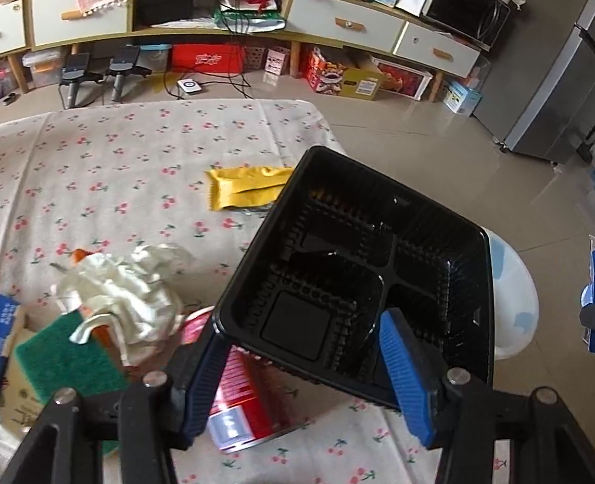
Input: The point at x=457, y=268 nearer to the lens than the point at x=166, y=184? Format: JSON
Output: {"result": true}
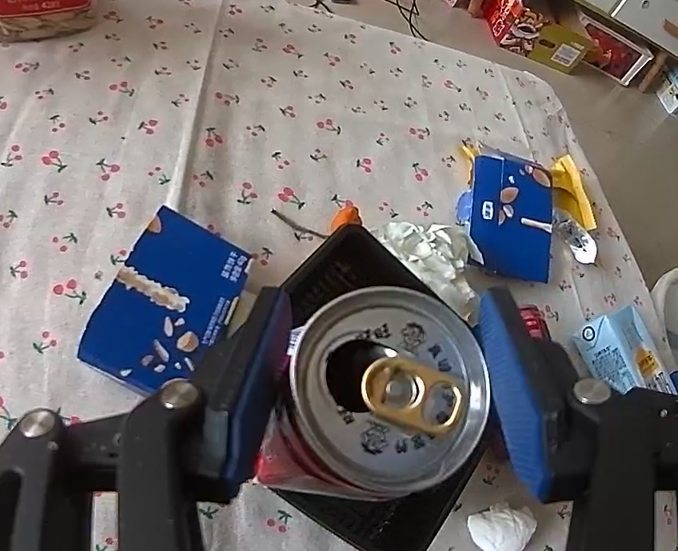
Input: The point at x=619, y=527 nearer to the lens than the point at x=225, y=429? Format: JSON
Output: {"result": true}
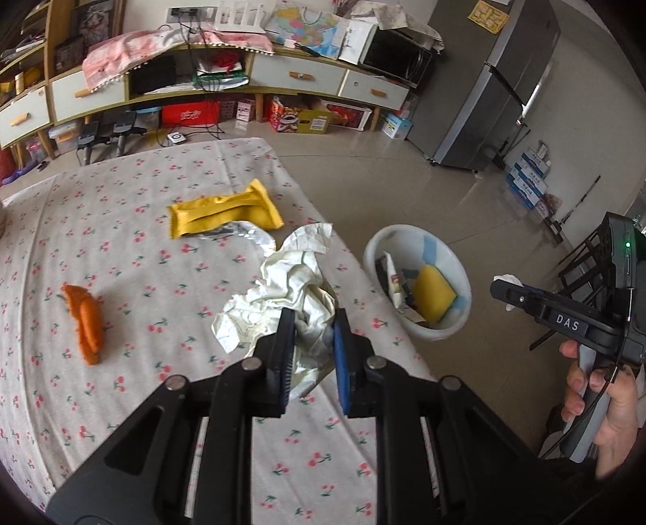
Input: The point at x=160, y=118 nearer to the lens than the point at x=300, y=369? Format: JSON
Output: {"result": false}
